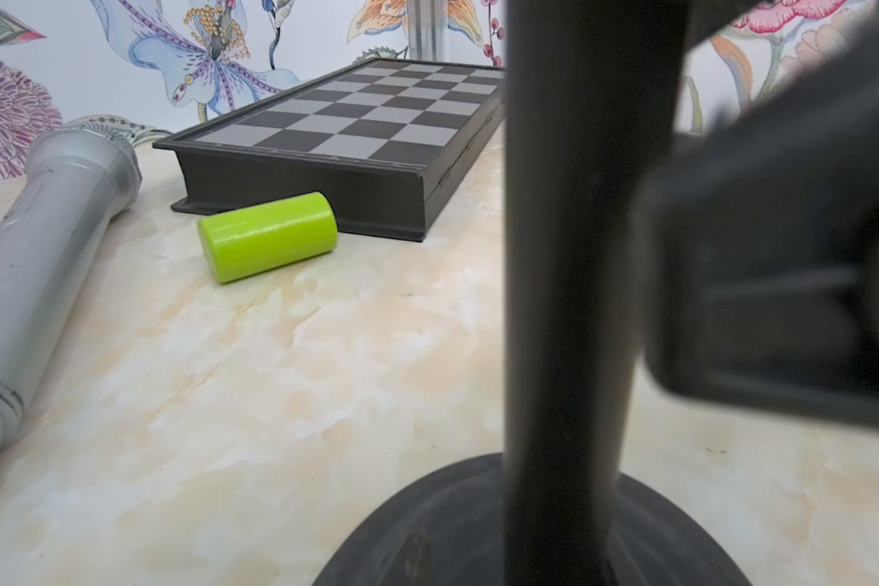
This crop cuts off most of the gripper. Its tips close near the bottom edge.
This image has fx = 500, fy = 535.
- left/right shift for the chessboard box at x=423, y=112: 6.6 centimeters to the left
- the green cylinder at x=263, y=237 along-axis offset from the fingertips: 15.6 centimeters
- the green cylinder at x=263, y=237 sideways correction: 11.6 centimeters to the left
